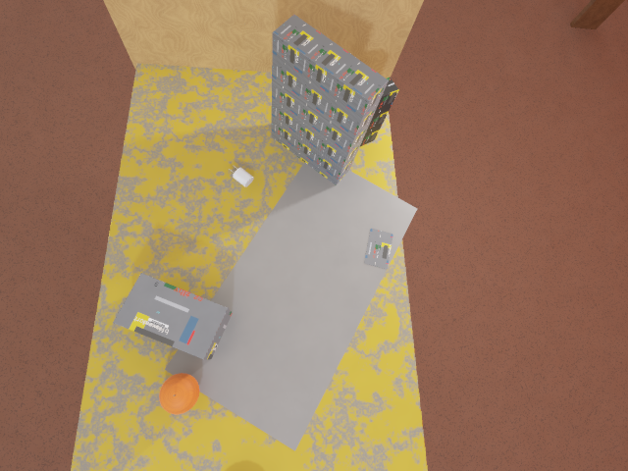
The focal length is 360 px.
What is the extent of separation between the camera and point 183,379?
24.80 inches

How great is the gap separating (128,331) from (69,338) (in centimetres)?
110.2

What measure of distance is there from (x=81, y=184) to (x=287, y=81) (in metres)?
1.52

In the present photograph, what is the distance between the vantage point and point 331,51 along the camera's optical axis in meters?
0.59

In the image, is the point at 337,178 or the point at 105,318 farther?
the point at 337,178

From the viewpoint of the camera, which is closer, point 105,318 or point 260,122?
point 105,318

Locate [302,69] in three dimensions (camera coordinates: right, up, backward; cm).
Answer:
(-1.9, 28.2, -60.8)

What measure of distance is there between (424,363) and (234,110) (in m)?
1.39

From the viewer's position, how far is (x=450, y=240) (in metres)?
1.88

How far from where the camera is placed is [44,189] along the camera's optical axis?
1712 mm

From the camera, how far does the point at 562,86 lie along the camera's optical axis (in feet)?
7.65

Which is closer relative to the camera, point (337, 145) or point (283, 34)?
point (283, 34)

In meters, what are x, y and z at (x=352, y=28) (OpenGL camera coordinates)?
(0.088, 0.468, -0.812)

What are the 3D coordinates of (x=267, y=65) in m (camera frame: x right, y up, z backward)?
(-0.118, 0.430, -0.906)

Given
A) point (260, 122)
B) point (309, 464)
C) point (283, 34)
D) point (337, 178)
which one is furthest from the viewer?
point (260, 122)

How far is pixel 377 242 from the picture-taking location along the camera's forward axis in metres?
0.81

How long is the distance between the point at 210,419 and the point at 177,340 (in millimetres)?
171

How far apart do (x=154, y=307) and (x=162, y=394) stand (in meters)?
0.15

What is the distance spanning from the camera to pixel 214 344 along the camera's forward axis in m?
0.66

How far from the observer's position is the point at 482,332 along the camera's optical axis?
174.7 cm

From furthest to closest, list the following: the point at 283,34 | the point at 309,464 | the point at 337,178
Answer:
the point at 337,178, the point at 309,464, the point at 283,34

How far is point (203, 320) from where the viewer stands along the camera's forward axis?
0.63 metres

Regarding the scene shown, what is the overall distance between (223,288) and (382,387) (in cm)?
37.7
